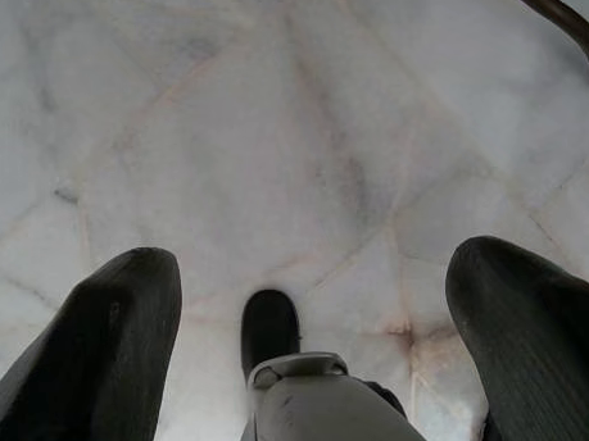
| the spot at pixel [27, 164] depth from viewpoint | 25.6 in. |
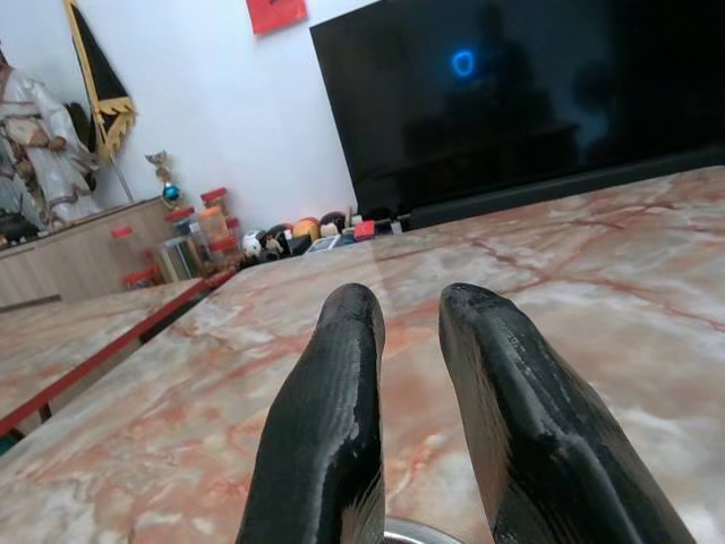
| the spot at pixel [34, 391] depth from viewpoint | 25.2 in. |
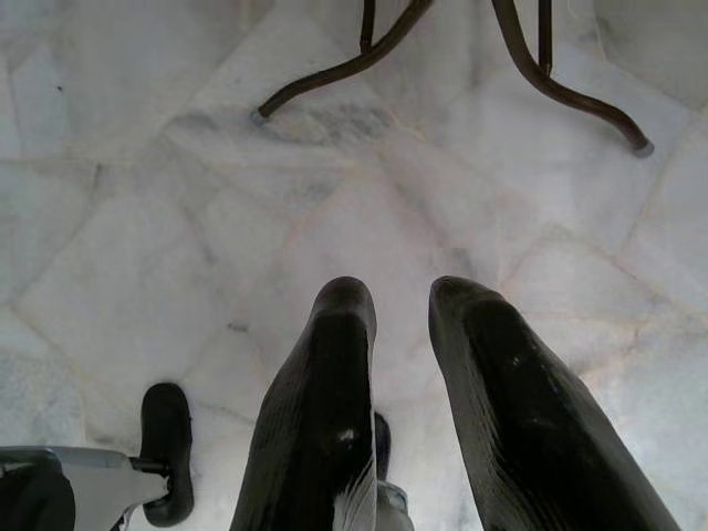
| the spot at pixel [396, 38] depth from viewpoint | 22.6 in. |
